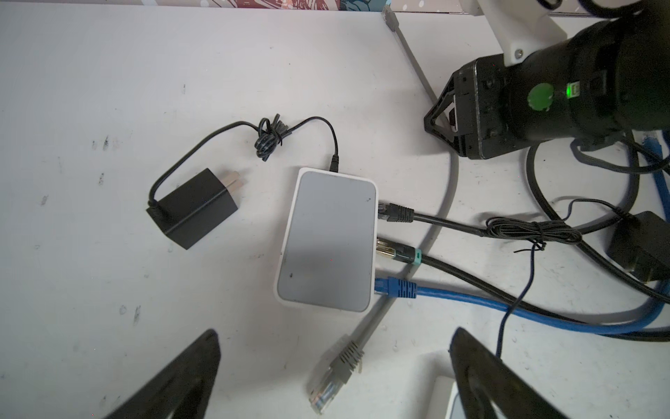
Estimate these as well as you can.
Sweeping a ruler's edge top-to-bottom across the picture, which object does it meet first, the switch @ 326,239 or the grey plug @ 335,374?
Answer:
The switch
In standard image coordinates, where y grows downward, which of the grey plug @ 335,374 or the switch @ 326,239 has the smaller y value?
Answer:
The switch
